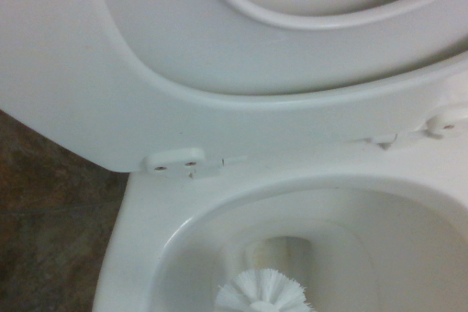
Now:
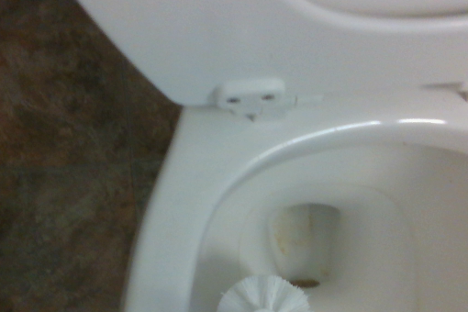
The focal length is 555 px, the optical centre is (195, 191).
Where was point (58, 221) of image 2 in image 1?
[58, 259]
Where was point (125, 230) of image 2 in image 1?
hidden
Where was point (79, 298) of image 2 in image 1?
out of view
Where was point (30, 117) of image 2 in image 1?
[27, 162]
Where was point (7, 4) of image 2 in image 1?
hidden
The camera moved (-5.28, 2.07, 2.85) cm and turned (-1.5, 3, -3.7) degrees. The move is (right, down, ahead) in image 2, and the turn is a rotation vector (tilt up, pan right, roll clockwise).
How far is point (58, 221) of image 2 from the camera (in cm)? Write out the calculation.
Same point in image 1: (58, 259)
Lens distortion: small
With the camera's turn undone = (58, 259) rotated by (1.5, -3, 3.7) degrees = (23, 235)
Shift in x = 23 − 58 = -35 px
Pixels from centre = 23 − 195 = -172 px
Depth = (focal length × move right − pixels from centre × move ahead) ÷ shift = (555 × (-5.28) − (-172) × 2.85) ÷ (-35) = (-2930.4 − (-490.2)) ÷ (-35) = -2440.2 ÷ (-35) = 69.7 cm
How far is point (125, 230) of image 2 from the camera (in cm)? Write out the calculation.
Same point in image 1: hidden, so can't triangulate
Estimated depth ≈ 71.0 cm
